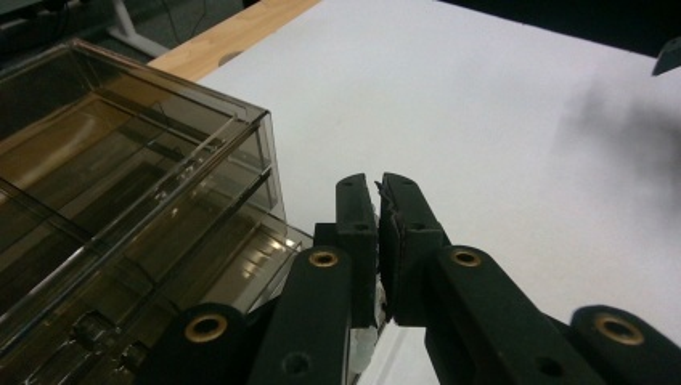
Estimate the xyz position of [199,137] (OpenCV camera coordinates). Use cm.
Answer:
(-7.5, -3.0, 18.5)

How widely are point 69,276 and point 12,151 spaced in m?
0.125

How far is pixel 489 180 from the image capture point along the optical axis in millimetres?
278

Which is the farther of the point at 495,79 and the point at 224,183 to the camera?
the point at 495,79

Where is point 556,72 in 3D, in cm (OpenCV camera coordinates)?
(23.9, -13.3, 38.3)

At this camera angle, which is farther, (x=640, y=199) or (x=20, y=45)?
(x=20, y=45)

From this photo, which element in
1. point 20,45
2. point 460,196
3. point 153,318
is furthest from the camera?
point 20,45

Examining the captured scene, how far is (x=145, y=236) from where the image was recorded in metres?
0.123

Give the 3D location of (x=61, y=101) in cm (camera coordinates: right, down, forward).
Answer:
(-15.7, -5.1, 19.4)

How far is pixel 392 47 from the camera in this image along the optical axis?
0.399m

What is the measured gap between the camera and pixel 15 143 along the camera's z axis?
181mm

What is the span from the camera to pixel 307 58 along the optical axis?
0.377 m

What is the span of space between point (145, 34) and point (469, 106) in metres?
1.836

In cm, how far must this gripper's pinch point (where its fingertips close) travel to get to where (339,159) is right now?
17.5

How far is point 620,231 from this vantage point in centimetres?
25.2

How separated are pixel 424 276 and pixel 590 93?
390 mm

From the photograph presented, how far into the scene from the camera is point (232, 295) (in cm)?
20.9

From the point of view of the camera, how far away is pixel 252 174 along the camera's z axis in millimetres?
169

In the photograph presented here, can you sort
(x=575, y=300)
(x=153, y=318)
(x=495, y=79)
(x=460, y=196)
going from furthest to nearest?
(x=495, y=79), (x=460, y=196), (x=575, y=300), (x=153, y=318)

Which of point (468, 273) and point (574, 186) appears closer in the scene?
point (468, 273)

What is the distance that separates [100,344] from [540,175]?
303 mm

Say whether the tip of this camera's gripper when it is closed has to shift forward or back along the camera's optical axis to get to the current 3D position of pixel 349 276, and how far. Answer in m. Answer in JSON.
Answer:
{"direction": "back", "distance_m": 0.046}

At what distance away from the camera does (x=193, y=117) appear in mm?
176

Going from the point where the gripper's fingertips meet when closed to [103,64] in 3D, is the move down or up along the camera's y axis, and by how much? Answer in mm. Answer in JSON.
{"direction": "up", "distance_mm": 77}

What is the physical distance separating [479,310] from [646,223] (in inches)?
11.28

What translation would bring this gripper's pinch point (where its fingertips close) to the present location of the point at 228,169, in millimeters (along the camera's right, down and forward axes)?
(-58, -18, 39)
